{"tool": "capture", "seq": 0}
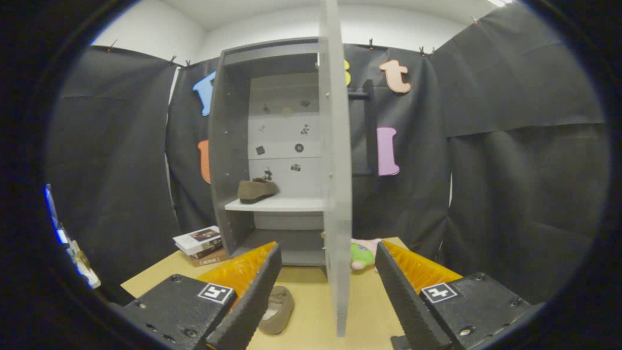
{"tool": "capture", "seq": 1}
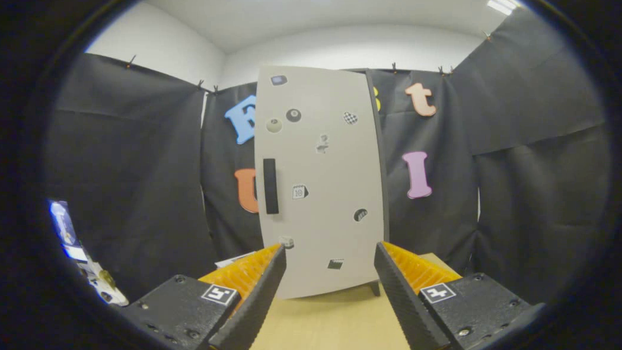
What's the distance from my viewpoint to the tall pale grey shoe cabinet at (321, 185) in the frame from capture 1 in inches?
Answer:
19.0
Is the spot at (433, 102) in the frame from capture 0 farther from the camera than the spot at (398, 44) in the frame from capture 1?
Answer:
No
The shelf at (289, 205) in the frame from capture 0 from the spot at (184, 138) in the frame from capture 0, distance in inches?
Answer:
36.9
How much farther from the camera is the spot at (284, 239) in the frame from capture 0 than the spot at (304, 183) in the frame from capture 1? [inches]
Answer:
9.1
